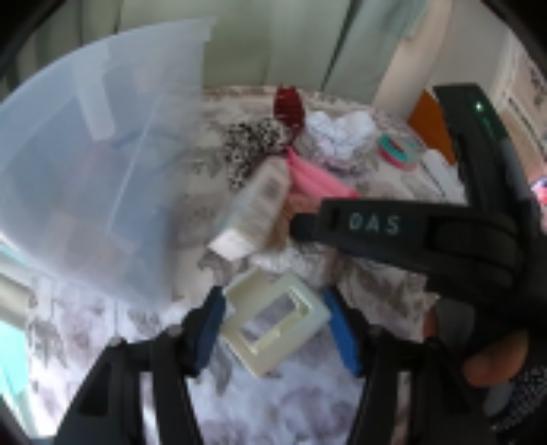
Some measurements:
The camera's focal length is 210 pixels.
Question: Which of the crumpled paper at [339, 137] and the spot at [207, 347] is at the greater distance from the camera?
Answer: the crumpled paper at [339, 137]

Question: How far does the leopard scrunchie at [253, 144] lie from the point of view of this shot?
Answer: 6.6 inches

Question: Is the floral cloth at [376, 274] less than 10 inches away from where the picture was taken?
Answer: yes

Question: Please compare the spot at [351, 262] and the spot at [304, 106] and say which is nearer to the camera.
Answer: the spot at [351, 262]

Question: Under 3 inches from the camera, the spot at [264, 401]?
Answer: no

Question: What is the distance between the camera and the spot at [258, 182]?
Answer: 6.0 inches

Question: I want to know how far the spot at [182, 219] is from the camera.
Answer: 7.1 inches

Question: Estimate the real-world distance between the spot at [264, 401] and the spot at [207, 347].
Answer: 3.2 inches

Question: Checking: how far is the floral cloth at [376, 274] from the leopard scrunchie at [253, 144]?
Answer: 6.3 inches

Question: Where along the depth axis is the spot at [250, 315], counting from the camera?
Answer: 4.3 inches

